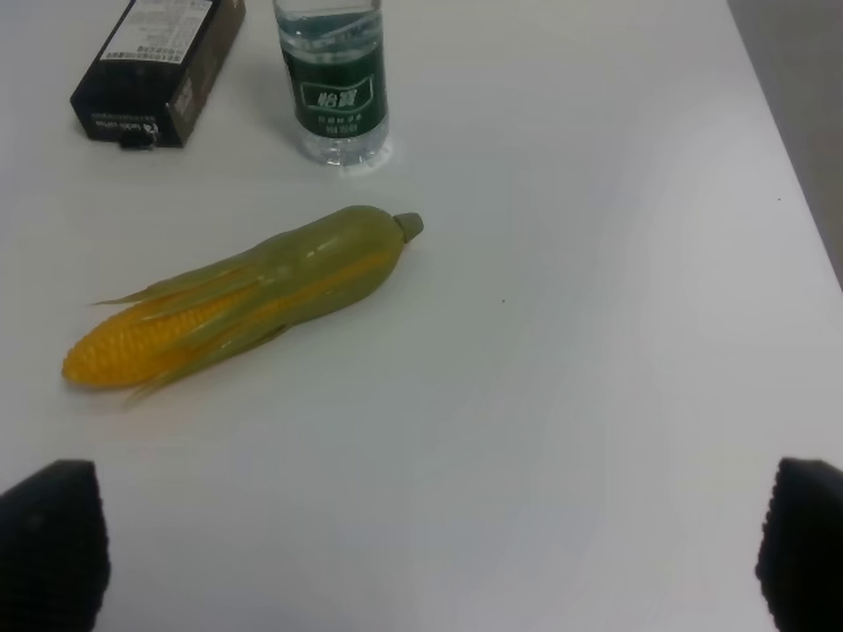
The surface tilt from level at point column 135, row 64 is 3 deg.
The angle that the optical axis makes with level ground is 54 deg.
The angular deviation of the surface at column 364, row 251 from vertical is 41 deg.
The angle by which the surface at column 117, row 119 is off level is 90 deg.
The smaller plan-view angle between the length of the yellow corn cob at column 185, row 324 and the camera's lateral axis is 27 deg.
